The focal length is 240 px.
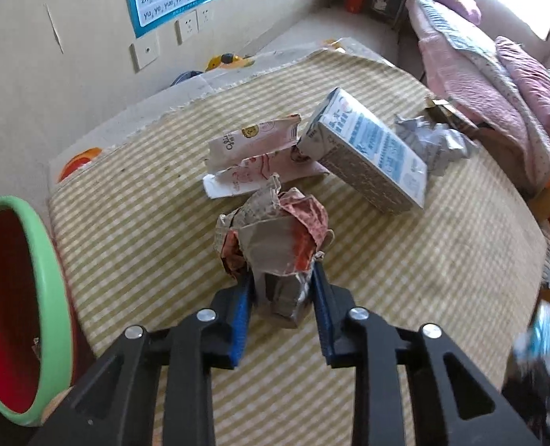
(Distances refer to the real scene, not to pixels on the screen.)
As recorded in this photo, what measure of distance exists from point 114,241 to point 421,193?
0.842 feet

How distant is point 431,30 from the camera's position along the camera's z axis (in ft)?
1.81

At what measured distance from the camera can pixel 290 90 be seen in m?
0.26

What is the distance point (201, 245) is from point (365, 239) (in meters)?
0.13

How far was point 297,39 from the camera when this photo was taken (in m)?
1.12

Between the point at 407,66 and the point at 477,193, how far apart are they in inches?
51.09

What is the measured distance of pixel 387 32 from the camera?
4.562 feet

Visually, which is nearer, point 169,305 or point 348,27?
point 169,305

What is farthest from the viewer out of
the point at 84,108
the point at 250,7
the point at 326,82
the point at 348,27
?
the point at 348,27

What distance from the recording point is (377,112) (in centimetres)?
25.7

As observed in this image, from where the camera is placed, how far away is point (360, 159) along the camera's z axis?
160 millimetres

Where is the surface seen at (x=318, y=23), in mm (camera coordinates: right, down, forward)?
(299, -1406, 1272)

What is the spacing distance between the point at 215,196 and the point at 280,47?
1.28 metres

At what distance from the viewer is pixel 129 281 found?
162mm

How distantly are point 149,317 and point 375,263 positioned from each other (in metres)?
0.18

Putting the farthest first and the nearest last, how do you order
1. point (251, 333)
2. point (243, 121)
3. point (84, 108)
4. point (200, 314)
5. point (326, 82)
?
point (84, 108)
point (326, 82)
point (243, 121)
point (251, 333)
point (200, 314)

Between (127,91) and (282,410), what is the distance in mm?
705

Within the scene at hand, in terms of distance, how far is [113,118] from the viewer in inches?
8.77

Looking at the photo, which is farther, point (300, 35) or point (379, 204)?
point (300, 35)

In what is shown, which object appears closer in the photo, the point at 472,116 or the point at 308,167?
the point at 308,167

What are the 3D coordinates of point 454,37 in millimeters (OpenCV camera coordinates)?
(562, -575, 430)

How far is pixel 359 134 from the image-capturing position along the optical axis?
0.16m

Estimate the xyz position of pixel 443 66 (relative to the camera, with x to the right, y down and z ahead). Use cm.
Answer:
(41.9, -38.4, 40.4)
